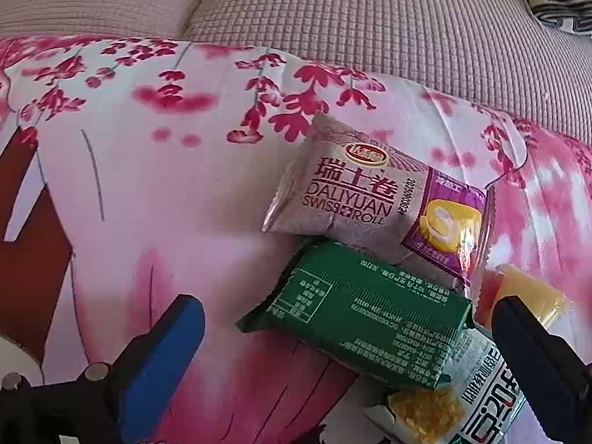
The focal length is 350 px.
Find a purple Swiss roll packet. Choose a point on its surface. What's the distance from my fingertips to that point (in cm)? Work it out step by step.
Where the fingertips would meet: at (345, 291), depth ≈ 13.1 cm
Purple Swiss roll packet: at (376, 196), depth ≈ 13.7 cm
Ahead = object depth − fingertip depth = 13.7 − 13.1 = 0.6 cm
Right of the fingertips ≈ 1.2 cm
Down from the fingertips ≈ -3.6 cm
Straight-line distance = √(ahead² + right² + down²) = √(0.6² + 1.2² + (-3.6)²) = 3.8 cm
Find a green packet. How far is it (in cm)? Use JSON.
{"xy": [359, 314], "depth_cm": 11.9}
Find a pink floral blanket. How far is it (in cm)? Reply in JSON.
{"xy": [166, 207], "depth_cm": 14.1}
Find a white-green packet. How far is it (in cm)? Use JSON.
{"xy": [454, 410], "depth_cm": 11.5}
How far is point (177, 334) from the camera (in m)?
0.09
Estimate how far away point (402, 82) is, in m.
0.23
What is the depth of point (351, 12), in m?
0.25
